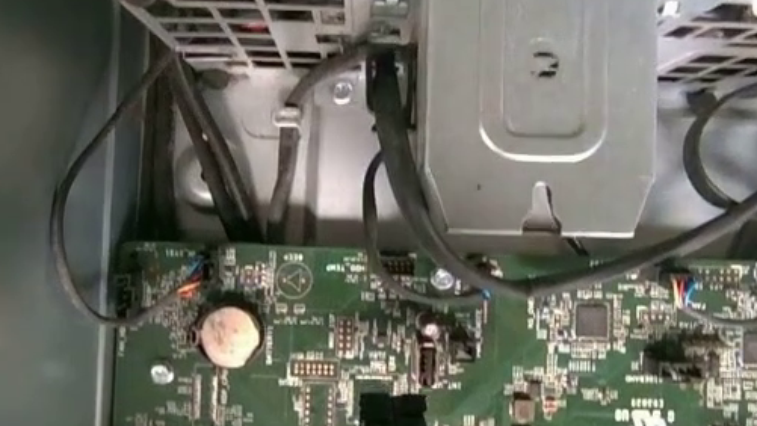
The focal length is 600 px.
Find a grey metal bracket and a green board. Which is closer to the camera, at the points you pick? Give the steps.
Grey metal bracket: at (541, 62), depth ≈ 12.5 cm
Green board: at (555, 376), depth ≈ 20.4 cm
Compare the depths: 12.5 < 20.4
Closer: grey metal bracket
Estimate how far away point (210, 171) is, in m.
0.214
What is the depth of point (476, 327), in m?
0.204
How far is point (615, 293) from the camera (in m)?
0.205
